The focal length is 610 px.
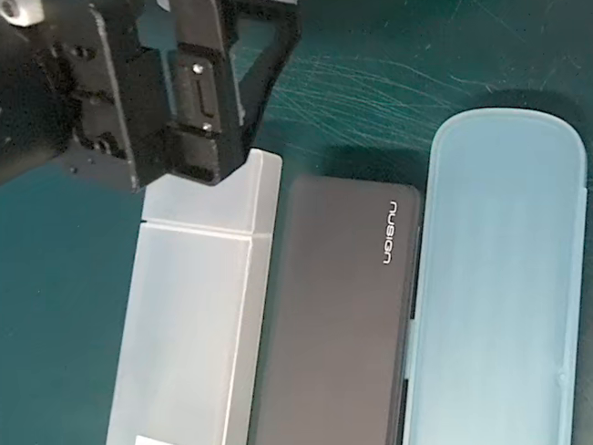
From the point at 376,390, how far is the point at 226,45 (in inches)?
6.27

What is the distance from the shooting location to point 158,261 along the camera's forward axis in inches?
14.28

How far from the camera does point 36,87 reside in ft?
0.741

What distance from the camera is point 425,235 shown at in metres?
0.290

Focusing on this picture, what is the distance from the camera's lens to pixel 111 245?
1.348 ft

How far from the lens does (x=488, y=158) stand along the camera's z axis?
0.904 ft

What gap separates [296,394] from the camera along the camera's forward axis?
12.33 inches

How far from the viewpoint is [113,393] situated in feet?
1.314

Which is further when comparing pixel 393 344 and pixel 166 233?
pixel 166 233

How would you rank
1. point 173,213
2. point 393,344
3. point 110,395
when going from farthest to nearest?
point 110,395 > point 173,213 > point 393,344

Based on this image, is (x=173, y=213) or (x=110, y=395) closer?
(x=173, y=213)

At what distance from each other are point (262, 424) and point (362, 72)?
0.175 m

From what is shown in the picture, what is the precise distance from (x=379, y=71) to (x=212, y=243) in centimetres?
12.3

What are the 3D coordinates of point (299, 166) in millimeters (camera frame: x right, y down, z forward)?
(4, -31, 348)

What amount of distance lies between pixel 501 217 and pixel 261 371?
15.4cm

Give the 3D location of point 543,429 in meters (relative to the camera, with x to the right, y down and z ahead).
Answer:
(0.107, 0.083, 0.256)

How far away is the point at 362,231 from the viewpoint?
0.299m

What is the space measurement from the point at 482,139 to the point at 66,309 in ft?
0.913

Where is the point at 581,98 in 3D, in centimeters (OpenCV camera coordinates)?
(13.6, -5.5, 26.8)

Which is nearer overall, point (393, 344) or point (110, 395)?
point (393, 344)

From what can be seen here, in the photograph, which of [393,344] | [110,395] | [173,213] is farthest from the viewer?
[110,395]

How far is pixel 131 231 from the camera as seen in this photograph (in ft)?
1.327
